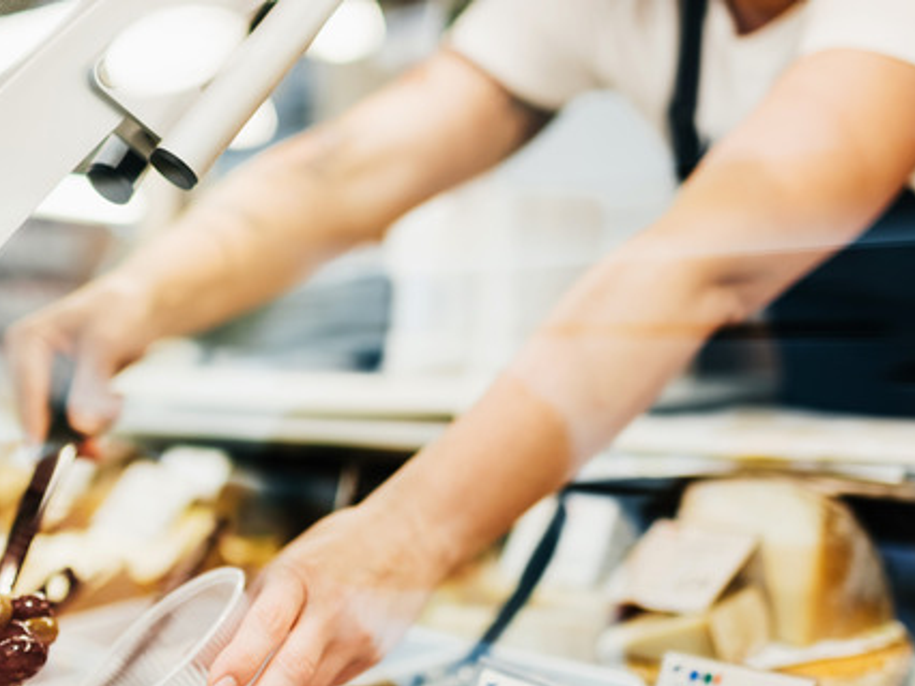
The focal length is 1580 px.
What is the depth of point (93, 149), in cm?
64.6
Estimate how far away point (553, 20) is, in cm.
124.7
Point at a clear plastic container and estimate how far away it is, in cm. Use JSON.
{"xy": [164, 680], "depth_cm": 71.7}
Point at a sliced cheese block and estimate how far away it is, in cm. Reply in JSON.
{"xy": [800, 555], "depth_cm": 96.6}
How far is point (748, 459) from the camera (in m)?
1.02
